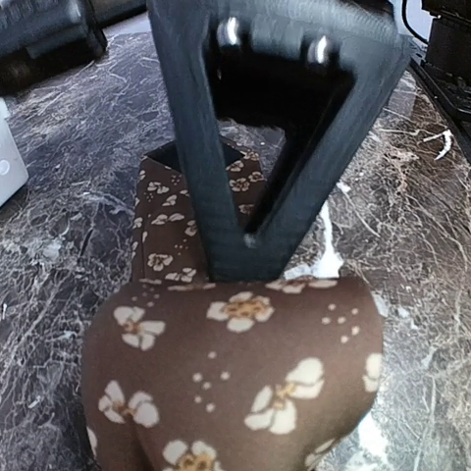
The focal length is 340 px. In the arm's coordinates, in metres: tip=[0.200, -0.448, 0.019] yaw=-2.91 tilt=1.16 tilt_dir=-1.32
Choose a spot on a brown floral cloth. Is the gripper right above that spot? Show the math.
Brown floral cloth: pixel (287, 390)
Going straight down, the gripper lands at: (222, 422)
Error right in the picture ~ 0.013 m
Error up in the picture ~ -0.009 m (as if seen from straight overhead; perspective puts the point's pixel above the landing spot)
Picture right, in the arm's axes = (cos(yaw), sin(yaw)) = (cos(-2.91), sin(-2.91)) = (-0.973, -0.230)
Picture up, in the arm's axes = (-sin(yaw), cos(yaw)) = (0.230, -0.973)
Move = error right * picture right + error up * picture up = 0.013 * (-0.973, -0.230) + (-0.009) * (0.230, -0.973) = (-0.015, 0.006) m
New position = tip + move = (0.200, -0.448) + (-0.015, 0.006) = (0.185, -0.442) m
Length of the move = sqrt((-0.015)**2 + 0.006**2) = 0.016 m
Lined up (within 0.02 m)? 0.016 < 0.02, so yes
